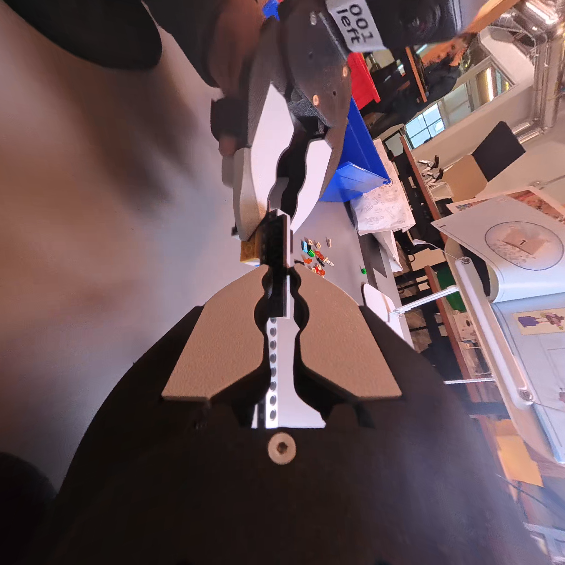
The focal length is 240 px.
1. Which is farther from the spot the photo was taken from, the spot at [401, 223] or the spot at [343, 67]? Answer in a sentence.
The spot at [401, 223] lies farther out.
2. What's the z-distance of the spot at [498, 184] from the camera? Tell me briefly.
About 157.2 inches.
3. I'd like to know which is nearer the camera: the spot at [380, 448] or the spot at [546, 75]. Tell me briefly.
Closer: the spot at [380, 448]
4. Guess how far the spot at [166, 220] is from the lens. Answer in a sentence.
Its depth is about 7.5 inches.
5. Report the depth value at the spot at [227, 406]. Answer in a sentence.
I'd say 2.4 inches.
